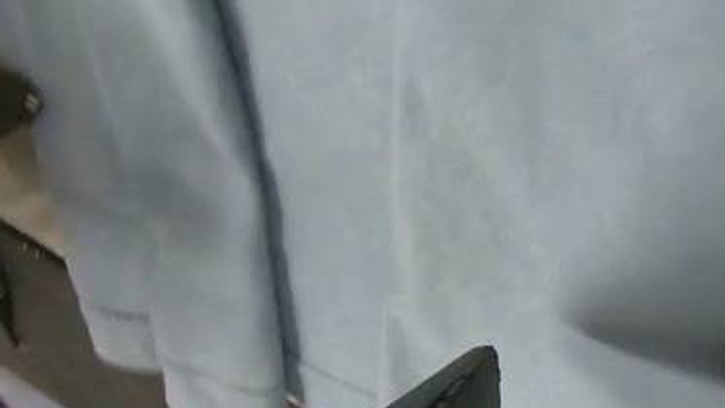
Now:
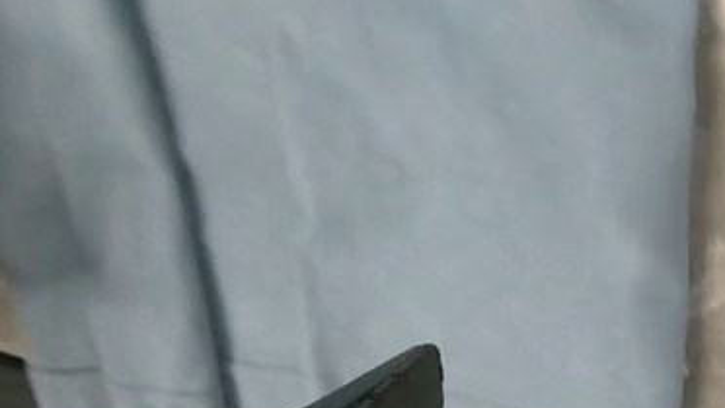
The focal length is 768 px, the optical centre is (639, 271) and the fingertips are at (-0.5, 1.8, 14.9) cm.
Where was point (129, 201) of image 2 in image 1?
[199, 185]
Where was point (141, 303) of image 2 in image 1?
[202, 292]
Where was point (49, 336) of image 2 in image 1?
[104, 275]
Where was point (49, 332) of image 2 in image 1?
[104, 271]
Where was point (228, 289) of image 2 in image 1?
[303, 300]
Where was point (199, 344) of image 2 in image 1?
[264, 344]
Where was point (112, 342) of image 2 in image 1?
[167, 322]
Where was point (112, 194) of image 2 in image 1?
[178, 166]
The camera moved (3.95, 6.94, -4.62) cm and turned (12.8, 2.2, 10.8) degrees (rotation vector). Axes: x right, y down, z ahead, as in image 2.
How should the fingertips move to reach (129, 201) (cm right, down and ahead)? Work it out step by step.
Match in image 1: (199, 185)
Lens distortion: small
With the camera's turn undone = (199, 185) rotated by (-12.8, -2.2, -10.8) degrees = (161, 446)
Disparity in y = 446 - 201 = 245 px
Pixels from centre = 446 - 271 = 175 px
Depth = (focal length · move down - pixels from centre · move ahead) / disparity = (768 · 6.94 - 175 · (-4.62)) / 245 = (5329.92 - (-808.5)) / 245 = 6138.42 / 245 = 25.1 cm
Right of the camera ≈ -16.9 cm
Down from the camera ≈ -2.3 cm
From the fingertips = (right, down, depth) - fingertips = (-16.9, -2.3, 25.1) - (-0.5, 1.8, 14.9) = (-16.4, -4.1, 10.2) cm
Is that point where the fingertips would close? no
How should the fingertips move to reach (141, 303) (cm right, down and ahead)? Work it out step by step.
Match in image 1: (202, 292)
Lens distortion: small
With the camera's turn undone = (202, 292) rotated by (-12.8, -2.2, -10.8) degrees = (171, 561)
Disparity in y = 561 - 303 = 258 px
Pixels from centre = 561 - 271 = 290 px
Depth = (focal length · move down - pixels from centre · move ahead) / disparity = (768 · 6.94 - 290 · (-4.62)) / 258 = (5329.92 - (-1339.8)) / 258 = 6669.72 / 258 = 25.9 cm
Right of the camera ≈ -17.0 cm
Down from the camera ≈ 1.1 cm
From the fingertips = (right, down, depth) - fingertips = (-17.0, 1.1, 25.9) - (-0.5, 1.8, 14.9) = (-16.5, -0.7, 11.0) cm
Is that point where the fingertips would close? no
